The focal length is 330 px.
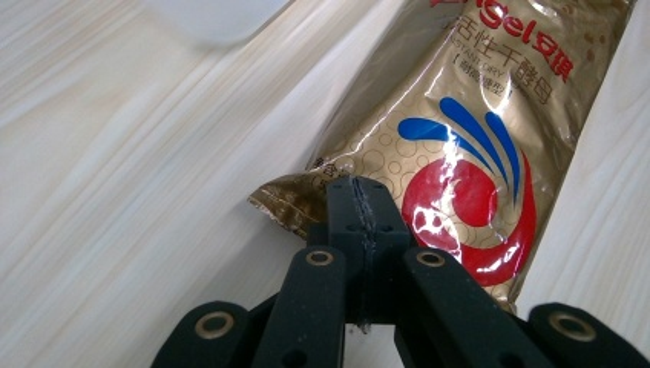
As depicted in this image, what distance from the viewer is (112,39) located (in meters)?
0.143

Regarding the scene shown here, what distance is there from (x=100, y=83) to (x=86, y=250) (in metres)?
0.068

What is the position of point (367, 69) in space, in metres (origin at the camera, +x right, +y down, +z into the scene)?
(0.018, -0.050, 0.144)

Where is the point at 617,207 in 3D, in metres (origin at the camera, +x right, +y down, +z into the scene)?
(0.124, 0.010, 0.140)

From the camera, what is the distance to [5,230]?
11.7 cm

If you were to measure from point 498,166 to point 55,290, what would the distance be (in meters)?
0.149

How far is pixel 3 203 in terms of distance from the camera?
0.120 metres

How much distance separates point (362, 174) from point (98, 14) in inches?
5.60

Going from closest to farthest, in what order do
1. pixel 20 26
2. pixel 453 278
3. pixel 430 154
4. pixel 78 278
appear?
1. pixel 453 278
2. pixel 430 154
3. pixel 78 278
4. pixel 20 26

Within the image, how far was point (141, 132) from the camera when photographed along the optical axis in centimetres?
13.2

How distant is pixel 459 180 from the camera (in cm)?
9.2

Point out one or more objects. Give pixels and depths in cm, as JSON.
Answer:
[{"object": "gold packet", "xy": [468, 144], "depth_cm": 9.4}]

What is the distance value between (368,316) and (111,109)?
0.127 meters

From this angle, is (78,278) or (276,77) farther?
(276,77)

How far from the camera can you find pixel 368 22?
158 millimetres

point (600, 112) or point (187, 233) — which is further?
point (600, 112)

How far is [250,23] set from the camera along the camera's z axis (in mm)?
148

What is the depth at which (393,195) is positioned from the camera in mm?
92
